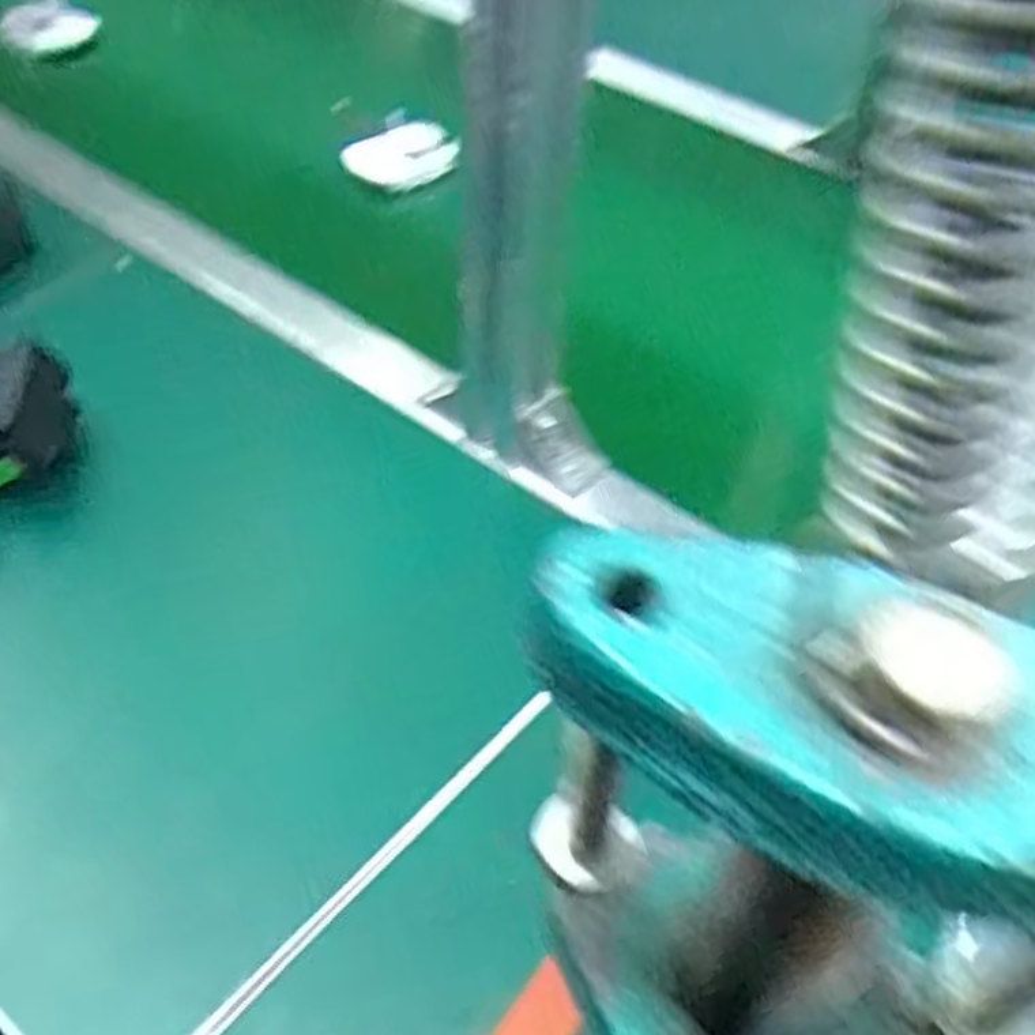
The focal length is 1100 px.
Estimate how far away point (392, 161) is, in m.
0.758
